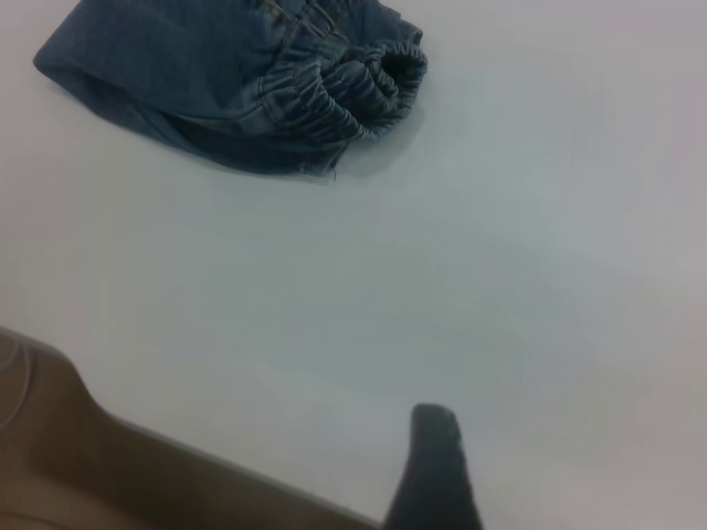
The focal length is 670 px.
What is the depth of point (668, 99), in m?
0.54
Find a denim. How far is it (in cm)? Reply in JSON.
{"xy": [254, 85], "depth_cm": 45.9}
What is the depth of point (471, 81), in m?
0.55
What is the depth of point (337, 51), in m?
0.48
